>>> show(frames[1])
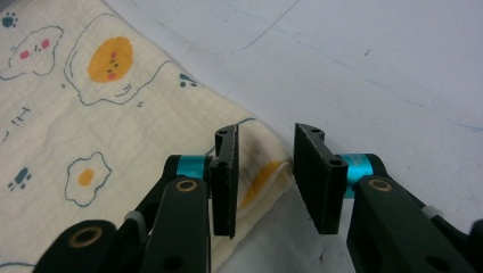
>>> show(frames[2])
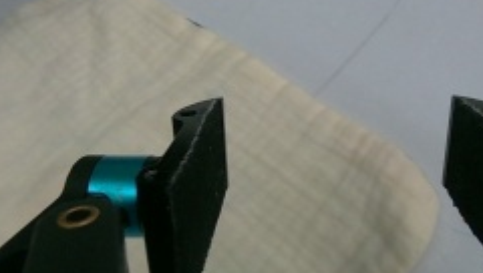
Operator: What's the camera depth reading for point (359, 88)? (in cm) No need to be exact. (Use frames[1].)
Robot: about 12cm
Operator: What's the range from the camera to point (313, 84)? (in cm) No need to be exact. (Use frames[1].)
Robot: about 13cm
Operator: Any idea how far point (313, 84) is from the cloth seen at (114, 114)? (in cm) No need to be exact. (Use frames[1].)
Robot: about 12cm
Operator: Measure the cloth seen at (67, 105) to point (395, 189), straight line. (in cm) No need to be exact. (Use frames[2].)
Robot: about 18cm
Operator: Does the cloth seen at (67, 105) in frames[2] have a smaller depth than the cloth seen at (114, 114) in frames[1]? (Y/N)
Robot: N
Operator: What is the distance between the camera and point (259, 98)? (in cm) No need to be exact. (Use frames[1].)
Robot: about 13cm
